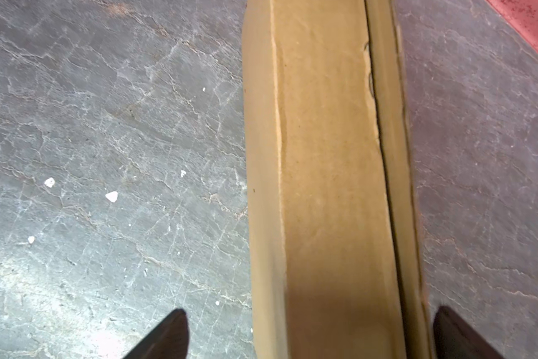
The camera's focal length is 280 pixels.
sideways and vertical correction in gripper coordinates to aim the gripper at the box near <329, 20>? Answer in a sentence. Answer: The gripper should go 10 mm to the right and 85 mm up.
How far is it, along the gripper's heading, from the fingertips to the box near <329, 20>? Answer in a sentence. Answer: The approach depth from the fingertips to the box near <329, 20> is about 51 mm.
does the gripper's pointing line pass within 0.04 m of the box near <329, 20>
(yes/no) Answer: No
